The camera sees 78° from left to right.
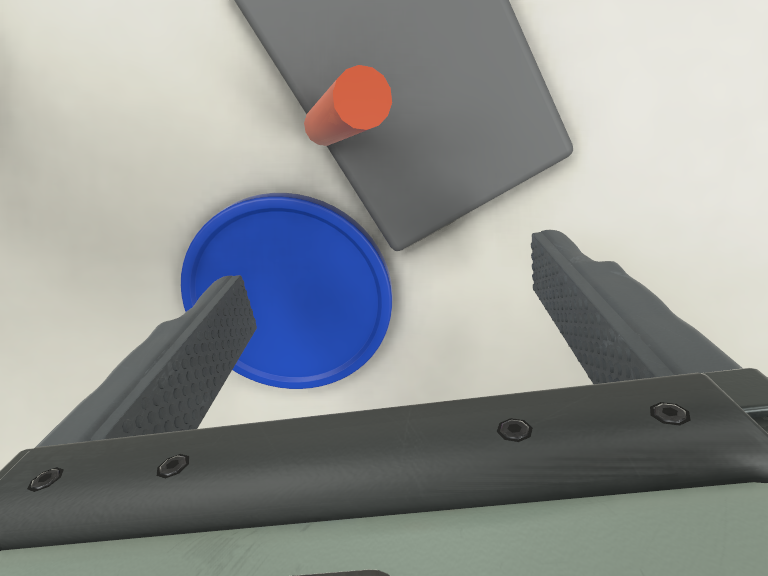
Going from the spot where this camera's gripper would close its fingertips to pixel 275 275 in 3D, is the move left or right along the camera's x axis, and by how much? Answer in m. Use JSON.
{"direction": "left", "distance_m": 0.054}

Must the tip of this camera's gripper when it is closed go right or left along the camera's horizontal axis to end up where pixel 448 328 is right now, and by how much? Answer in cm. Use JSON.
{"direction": "right", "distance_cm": 3.2}

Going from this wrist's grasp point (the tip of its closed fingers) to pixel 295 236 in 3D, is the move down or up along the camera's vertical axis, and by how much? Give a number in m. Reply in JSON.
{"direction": "up", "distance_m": 0.022}

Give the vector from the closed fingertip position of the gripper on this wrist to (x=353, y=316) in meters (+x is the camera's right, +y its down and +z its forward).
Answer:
(-0.016, 0.016, 0.052)

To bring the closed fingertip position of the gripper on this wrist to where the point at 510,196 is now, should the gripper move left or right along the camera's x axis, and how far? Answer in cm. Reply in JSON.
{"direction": "right", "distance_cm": 5.7}

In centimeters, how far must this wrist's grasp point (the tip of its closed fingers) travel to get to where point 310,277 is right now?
5.8

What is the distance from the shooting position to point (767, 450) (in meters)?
0.056

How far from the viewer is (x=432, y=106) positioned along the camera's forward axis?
0.637 ft

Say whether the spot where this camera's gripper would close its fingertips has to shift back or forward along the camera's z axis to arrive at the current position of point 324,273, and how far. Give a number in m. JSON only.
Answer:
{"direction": "forward", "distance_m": 0.043}

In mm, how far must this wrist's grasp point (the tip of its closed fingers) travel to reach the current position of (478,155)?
68

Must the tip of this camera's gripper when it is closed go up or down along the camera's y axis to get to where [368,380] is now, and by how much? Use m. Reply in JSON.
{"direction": "down", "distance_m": 0.053}

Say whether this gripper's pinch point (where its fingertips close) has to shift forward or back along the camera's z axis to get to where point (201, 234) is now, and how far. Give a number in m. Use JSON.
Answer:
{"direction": "forward", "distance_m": 0.036}

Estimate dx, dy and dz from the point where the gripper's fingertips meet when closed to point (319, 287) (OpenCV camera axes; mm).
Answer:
(-33, 2, 47)

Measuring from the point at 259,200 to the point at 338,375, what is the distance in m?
0.098

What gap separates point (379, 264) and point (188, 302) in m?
0.097

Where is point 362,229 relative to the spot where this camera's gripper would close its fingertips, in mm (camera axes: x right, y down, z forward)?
(-11, -25, 38)

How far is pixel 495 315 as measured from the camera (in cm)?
24.3

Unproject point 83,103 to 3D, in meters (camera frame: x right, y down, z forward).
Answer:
(-0.131, -0.081, 0.209)

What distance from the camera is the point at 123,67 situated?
0.202 metres
